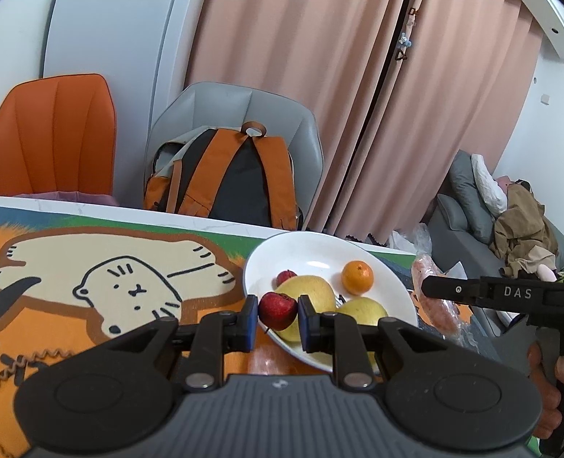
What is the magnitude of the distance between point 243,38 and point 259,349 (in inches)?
53.48

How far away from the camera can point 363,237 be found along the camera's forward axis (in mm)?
1939

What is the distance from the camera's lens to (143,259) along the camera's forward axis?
291mm

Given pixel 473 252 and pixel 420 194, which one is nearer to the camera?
pixel 473 252

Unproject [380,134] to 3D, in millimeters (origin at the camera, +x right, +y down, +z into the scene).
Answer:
(583, -561, 1455)

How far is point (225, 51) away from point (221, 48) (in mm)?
27

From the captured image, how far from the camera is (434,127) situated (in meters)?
1.483

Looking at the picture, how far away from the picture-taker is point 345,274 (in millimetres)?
324

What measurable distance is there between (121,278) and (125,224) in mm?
102

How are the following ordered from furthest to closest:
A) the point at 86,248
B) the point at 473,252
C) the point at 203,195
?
the point at 473,252 > the point at 203,195 > the point at 86,248

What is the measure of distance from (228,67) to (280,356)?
1333 mm

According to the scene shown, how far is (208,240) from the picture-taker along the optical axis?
1.160ft

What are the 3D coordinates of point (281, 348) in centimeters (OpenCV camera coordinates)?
(0.0, 10.8, 22.9)

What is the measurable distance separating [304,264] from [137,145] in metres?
0.803

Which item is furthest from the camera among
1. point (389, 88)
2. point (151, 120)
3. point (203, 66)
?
point (389, 88)

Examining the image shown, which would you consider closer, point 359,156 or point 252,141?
point 252,141

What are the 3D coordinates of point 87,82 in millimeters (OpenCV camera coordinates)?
(-622, -479, 600)

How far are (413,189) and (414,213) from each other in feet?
0.807

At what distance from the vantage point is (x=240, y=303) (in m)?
0.282

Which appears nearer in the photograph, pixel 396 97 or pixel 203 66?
pixel 203 66

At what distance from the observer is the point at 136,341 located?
3.09 inches

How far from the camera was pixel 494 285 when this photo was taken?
0.466ft

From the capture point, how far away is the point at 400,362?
0.066 m
